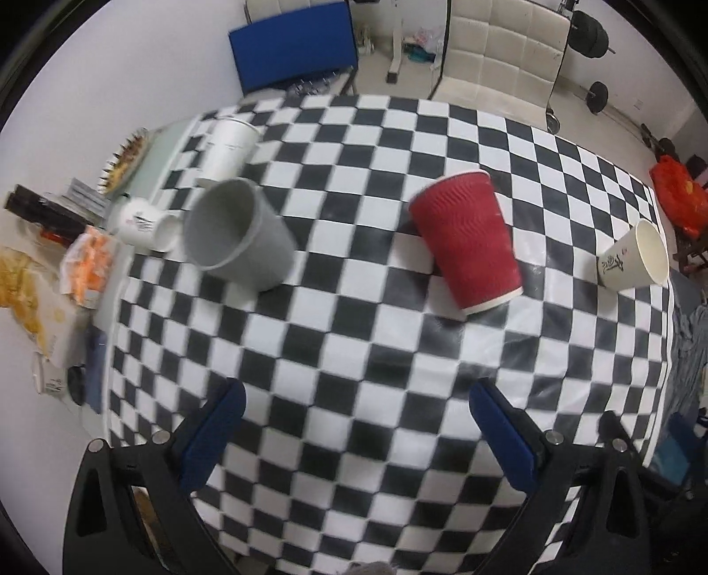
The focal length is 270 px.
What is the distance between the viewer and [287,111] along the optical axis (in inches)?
13.47

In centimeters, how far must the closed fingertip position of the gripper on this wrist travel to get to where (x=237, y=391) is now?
5.7

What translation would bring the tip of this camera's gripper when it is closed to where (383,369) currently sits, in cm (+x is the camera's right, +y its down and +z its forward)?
(2.7, 3.2, 12.7)

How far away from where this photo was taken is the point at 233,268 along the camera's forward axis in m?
0.20

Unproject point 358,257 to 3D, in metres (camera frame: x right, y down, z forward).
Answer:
(0.003, -0.045, 0.281)

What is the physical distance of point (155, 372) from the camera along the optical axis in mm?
288

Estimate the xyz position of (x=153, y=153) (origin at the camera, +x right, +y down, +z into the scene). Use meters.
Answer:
(-0.419, -0.304, 0.383)

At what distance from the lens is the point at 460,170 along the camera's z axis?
28.8 centimetres

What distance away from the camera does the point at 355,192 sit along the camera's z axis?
297 mm

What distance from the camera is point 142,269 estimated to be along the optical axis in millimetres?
321

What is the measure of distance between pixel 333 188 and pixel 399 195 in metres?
0.08

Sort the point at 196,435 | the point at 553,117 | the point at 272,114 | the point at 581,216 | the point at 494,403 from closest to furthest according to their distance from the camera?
the point at 196,435 < the point at 494,403 < the point at 581,216 < the point at 272,114 < the point at 553,117

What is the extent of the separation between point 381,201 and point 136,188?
48.2 cm

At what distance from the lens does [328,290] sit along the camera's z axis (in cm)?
27.9

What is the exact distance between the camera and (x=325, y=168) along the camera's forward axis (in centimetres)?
30.9

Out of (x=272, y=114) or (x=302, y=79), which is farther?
(x=302, y=79)

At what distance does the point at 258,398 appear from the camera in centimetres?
26.6

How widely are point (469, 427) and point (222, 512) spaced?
325mm

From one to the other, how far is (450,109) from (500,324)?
1.020ft

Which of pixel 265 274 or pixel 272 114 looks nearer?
pixel 265 274

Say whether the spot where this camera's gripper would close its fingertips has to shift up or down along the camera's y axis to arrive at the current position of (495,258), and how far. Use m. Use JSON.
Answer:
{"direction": "up", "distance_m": 0.070}

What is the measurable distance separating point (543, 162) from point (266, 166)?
15.21 inches

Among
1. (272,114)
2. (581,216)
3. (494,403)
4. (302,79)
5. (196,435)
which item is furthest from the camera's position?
(302,79)

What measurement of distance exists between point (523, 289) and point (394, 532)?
305 millimetres

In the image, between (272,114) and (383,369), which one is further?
(272,114)

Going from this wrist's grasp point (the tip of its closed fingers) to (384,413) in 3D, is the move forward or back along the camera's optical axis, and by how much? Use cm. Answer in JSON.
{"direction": "forward", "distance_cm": 11.9}

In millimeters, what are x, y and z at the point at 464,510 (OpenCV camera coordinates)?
(119, 231, 215)
